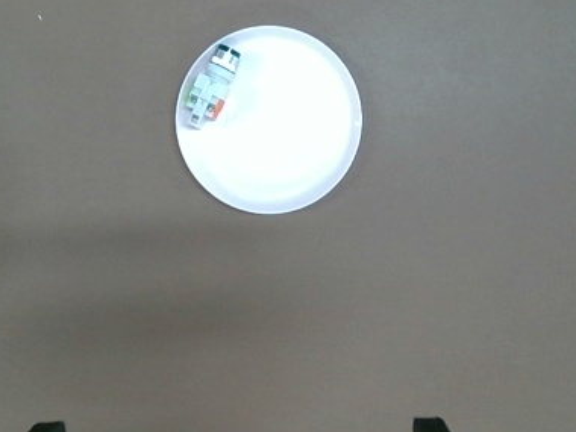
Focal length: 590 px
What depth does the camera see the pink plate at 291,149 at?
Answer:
59.7 centimeters
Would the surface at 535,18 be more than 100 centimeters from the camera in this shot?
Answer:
No
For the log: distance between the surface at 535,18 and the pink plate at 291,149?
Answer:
27.5 centimeters
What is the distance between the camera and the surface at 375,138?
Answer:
59.9 centimeters
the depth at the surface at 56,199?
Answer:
60.6 centimeters
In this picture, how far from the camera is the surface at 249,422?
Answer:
63.8 centimeters
